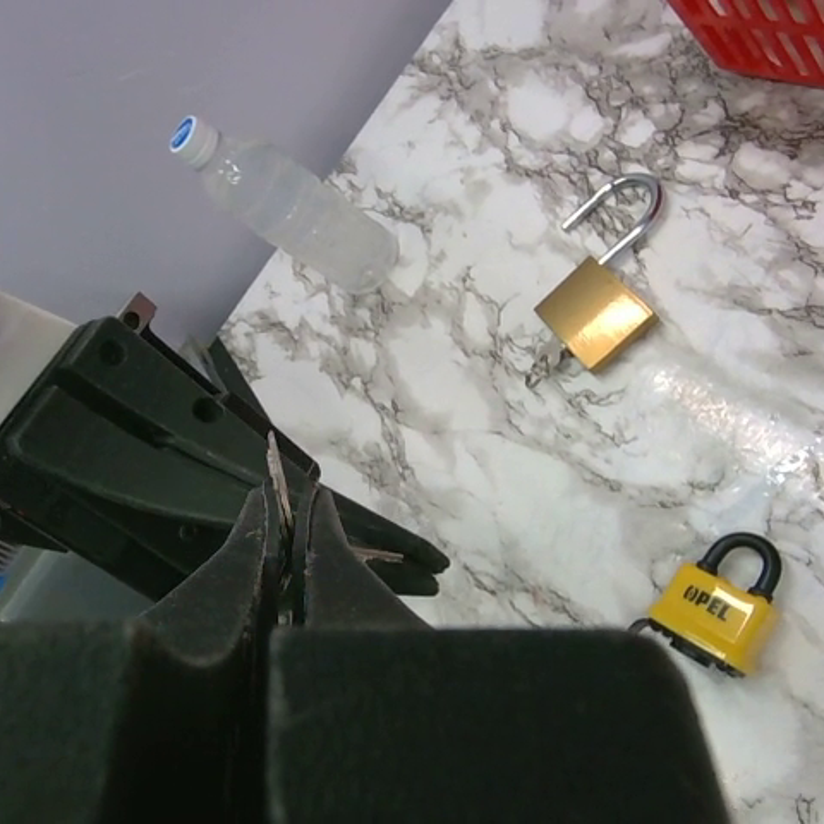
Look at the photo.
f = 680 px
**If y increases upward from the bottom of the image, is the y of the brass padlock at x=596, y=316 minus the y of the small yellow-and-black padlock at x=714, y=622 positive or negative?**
Positive

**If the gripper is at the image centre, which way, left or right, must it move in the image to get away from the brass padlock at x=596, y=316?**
Left

